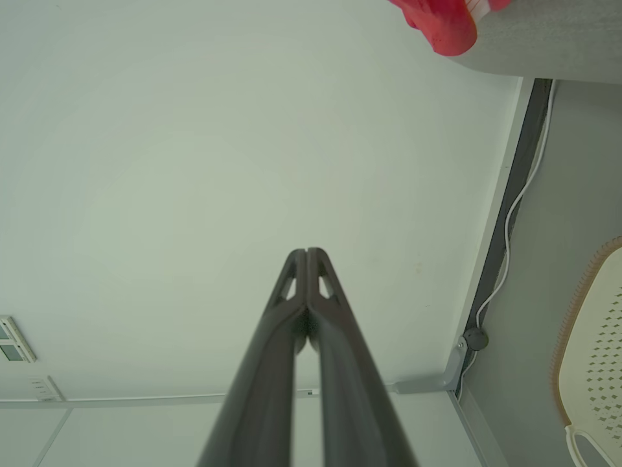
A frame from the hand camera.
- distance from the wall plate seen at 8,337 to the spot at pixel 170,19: 84.9 centimetres.
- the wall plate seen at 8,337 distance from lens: 74.9 centimetres.
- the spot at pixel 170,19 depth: 46.5 centimetres.
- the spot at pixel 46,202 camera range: 59.2 centimetres.
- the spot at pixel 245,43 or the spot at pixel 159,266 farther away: The spot at pixel 159,266.
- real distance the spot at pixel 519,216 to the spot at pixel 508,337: 26.5 centimetres.
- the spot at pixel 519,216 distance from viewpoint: 64.7 centimetres.
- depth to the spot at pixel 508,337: 70.3 centimetres.
